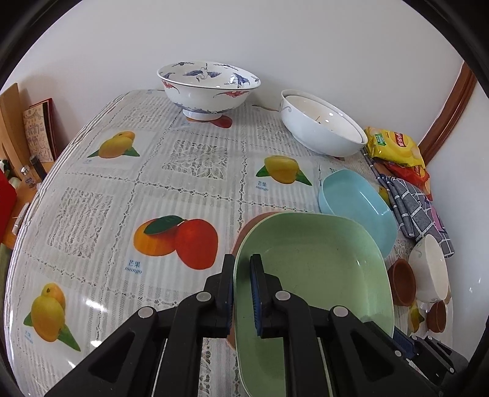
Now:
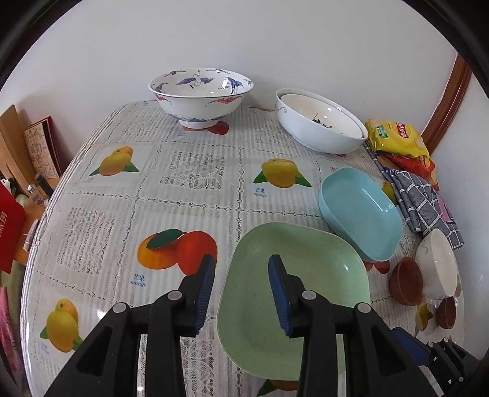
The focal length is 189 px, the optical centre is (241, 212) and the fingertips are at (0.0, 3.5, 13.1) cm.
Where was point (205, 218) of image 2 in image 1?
[206, 206]
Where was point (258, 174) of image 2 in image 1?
[260, 168]
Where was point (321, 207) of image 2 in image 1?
[321, 204]
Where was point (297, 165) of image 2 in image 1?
[299, 163]
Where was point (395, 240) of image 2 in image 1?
[390, 242]
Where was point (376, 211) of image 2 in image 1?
[372, 213]
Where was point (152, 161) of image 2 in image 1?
[155, 147]
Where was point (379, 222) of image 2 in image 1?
[375, 224]
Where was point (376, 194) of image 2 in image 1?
[373, 197]
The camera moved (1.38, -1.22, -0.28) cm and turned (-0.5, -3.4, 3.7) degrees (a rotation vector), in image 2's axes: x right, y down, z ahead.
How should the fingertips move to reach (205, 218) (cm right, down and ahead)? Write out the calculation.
In image 1: (206, 206)
Lens distortion: small
Corrected for the turn = (206, 206) rotated by (0.5, 3.4, -3.7) degrees = (217, 206)
Disparity in x = 217 - 205 = 12 px
Pixels from centre = 217 - 241 = -24 px
Depth = (focal length * move right - pixels from centre * move ahead) / disparity = (189 * 1.38 - (-24) * (-0.28)) / 12 = (260.82 - 6.72) / 12 = 254.1 / 12 = 21.2 cm
Right of the camera = (x - centre x) * depth / focal length = (205 - 241) * 21.2 / 189 = -4.0 cm
Down from the camera = (y - centre y) * depth / focal length = (218 - 212) * 21.2 / 189 = 0.7 cm
Offset = (right, down, depth) - fingertips = (-4.0, 0.7, 21.2) - (0.0, 3.5, 13.1) = (-4.0, -2.8, 8.1) cm
Between the fingers? no
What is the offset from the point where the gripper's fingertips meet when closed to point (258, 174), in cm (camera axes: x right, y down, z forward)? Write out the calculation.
In image 1: (260, 168)
Lens distortion: too large to triangulate
Estimated depth ~ 24.4 cm
Right of the camera = (x - centre x) * depth / focal length = (258 - 241) * 24.4 / 189 = 2.2 cm
Down from the camera = (y - centre y) * depth / focal length = (174 - 212) * 24.4 / 189 = -4.9 cm
Offset = (right, down, depth) - fingertips = (2.2, -4.9, 24.4) - (0.0, 3.5, 13.1) = (2.2, -8.4, 11.3) cm
Between the fingers? no
